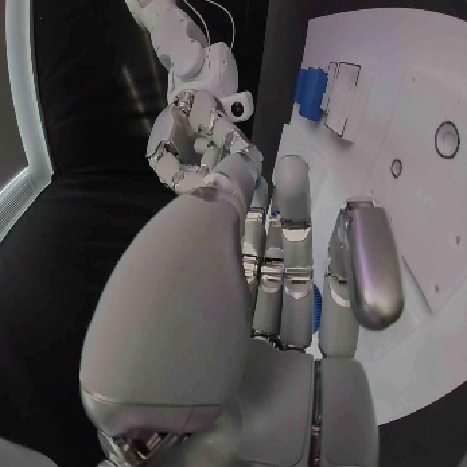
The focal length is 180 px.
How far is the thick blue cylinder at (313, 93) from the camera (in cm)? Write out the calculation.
Real size ≈ 6.0 cm
Opposite edges: (309, 118), (318, 68)
Apparent size = √((318 − 309)² + (118 − 68)²) = 51 px
Depth = focal length × real size ÷ apparent size = 180 × 6.0 ÷ 51 = 21.2 cm
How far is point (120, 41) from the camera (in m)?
0.805
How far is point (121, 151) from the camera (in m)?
1.231
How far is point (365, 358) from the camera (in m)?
0.126
